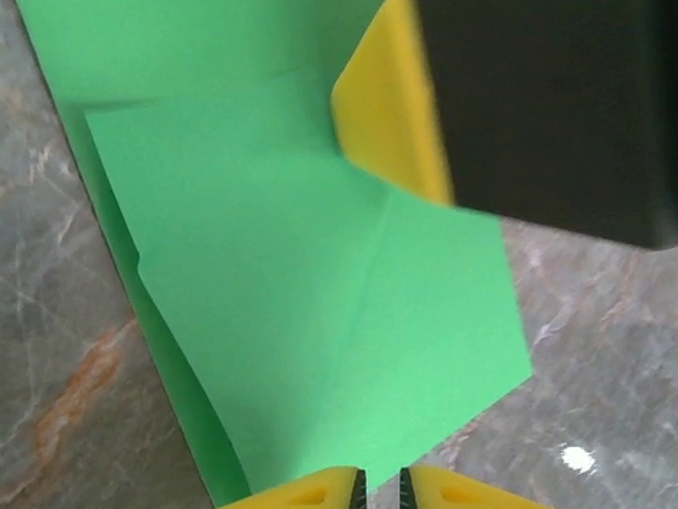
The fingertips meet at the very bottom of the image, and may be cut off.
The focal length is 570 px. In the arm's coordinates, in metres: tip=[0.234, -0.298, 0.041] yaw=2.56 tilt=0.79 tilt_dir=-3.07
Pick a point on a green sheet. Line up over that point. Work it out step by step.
Green sheet: pixel (339, 312)
Where the gripper would land: (291, 449)
Offset right in the picture ≈ 0.012 m
Offset up in the picture ≈ 0.028 m
Picture right, in the arm's axes = (cos(yaw), sin(yaw)) = (cos(2.56), sin(2.56)) = (-0.836, 0.549)
Picture up, in the arm's axes = (-sin(yaw), cos(yaw)) = (-0.549, -0.836)
Move = offset right × picture right + offset up × picture up = 0.012 × (-0.836, 0.549) + 0.028 × (-0.549, -0.836) = (-0.025, -0.017) m
New position = tip + move = (0.234, -0.298) + (-0.025, -0.017) = (0.209, -0.315) m
Length of the move = √((-0.025)² + (-0.017)²) = 0.030 m
Lined up before the move (within 0.02 m)? 0.030 ≥ 0.02, so no
